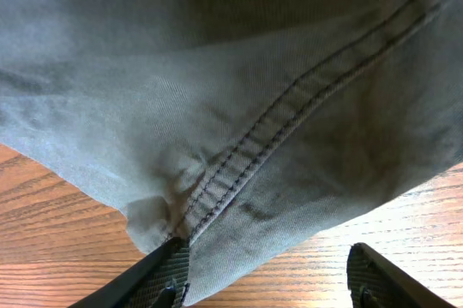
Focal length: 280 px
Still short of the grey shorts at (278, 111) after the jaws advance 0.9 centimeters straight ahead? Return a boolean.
true
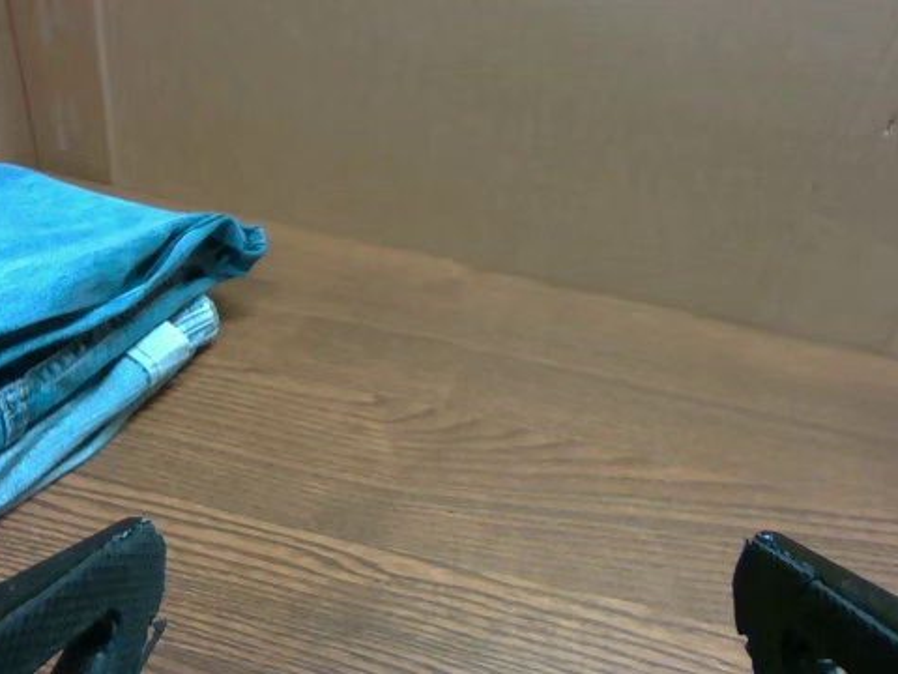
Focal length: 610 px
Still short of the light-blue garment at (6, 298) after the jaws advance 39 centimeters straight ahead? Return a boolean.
false
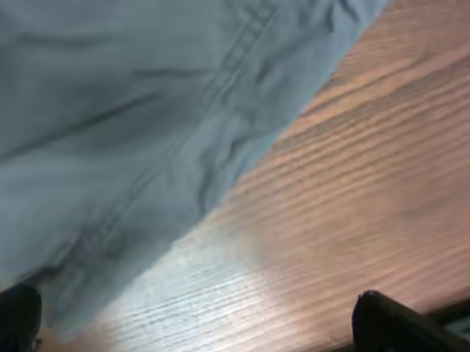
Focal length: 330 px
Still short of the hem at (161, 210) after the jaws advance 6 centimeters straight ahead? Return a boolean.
true
